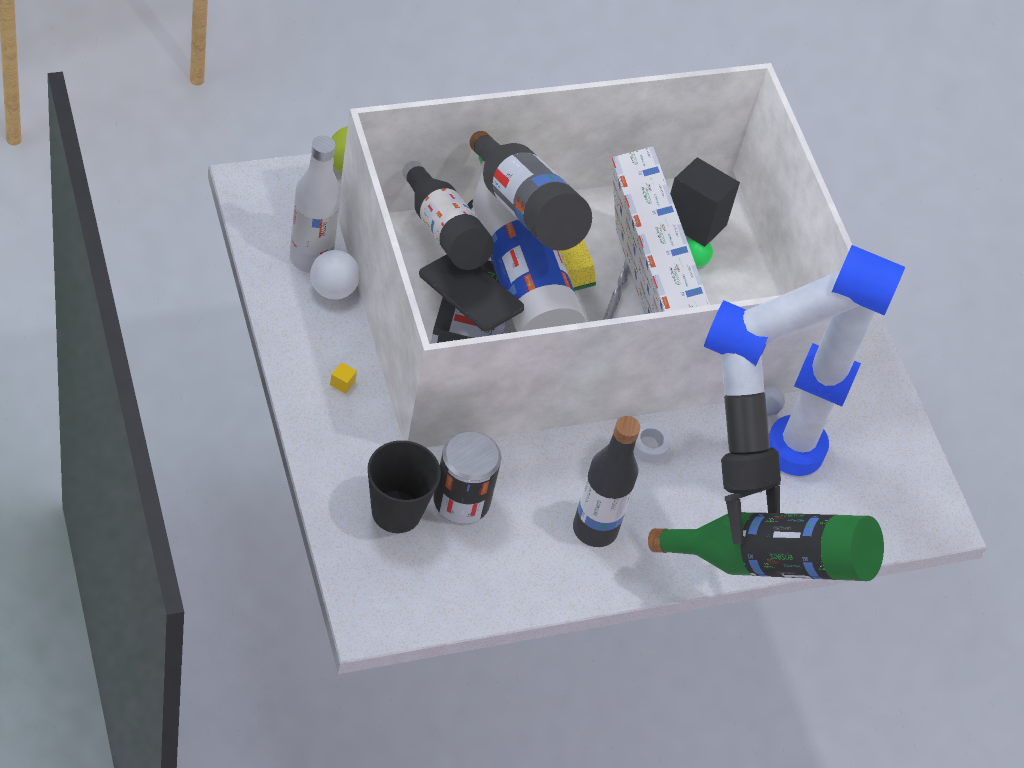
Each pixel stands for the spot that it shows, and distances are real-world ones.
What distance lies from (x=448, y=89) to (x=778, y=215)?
4.753 feet

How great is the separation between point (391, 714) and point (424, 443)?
86.0 cm

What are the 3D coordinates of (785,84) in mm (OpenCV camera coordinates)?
(557, -610, 4637)

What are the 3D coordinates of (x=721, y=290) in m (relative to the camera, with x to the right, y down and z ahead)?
(0.293, -0.131, 3.187)

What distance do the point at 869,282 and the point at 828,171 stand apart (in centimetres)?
195.4

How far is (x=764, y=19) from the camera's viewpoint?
473.9 cm

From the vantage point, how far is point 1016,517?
408.4 cm

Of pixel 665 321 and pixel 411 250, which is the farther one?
pixel 411 250

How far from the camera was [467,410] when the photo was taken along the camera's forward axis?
2.919 metres

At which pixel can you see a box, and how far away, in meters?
[653,235], 2.976 meters

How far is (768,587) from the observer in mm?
2917

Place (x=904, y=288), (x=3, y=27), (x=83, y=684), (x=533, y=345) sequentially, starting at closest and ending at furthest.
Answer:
(x=533, y=345) < (x=83, y=684) < (x=3, y=27) < (x=904, y=288)

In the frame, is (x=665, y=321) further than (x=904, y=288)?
No

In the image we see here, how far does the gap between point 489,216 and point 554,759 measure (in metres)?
1.074

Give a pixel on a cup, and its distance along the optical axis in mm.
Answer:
[401, 484], 2906 mm

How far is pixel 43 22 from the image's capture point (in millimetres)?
4450

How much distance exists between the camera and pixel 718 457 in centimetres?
302.2

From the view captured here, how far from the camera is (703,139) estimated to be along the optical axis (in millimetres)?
3241

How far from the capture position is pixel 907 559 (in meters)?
2.969
